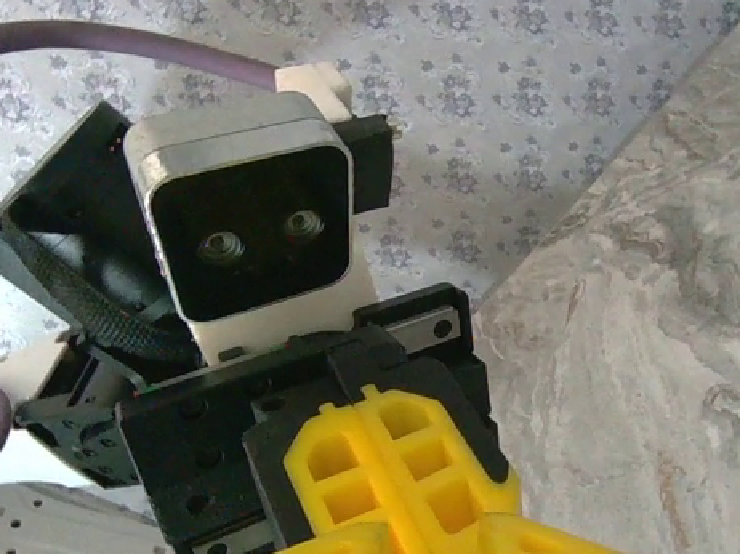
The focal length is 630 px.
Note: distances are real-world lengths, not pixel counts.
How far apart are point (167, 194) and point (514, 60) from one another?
63.0 centimetres

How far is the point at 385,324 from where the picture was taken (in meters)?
0.185

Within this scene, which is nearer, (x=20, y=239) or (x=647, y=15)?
(x=20, y=239)

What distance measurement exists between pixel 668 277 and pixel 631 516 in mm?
208

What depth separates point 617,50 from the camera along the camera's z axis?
0.700 metres

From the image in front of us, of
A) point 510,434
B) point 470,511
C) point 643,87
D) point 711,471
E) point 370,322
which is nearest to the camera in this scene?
point 470,511

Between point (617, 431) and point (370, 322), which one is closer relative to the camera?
point (370, 322)

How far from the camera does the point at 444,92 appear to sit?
0.680m

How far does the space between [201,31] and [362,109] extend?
170 millimetres

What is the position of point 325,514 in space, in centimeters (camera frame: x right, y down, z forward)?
(-0.9, 4.7, 12.3)

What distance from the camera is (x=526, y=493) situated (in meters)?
0.495

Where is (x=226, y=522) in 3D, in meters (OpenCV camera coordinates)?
(-0.038, 0.066, 0.168)

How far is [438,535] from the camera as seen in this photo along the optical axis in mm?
116

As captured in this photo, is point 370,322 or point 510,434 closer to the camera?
point 370,322

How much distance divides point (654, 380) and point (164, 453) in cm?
40.9

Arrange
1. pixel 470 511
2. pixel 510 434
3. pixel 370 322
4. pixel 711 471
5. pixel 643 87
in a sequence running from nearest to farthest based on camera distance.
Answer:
pixel 470 511
pixel 370 322
pixel 711 471
pixel 510 434
pixel 643 87

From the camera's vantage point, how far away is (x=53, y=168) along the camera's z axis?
0.200m

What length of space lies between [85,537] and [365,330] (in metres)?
0.357

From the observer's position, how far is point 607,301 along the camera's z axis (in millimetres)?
552

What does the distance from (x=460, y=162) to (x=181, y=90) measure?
0.981 feet

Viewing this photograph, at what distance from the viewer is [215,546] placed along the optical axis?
6.76 inches

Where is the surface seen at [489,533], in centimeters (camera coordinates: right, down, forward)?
(1.6, 3.4, 8.1)

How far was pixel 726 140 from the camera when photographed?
55.2 cm
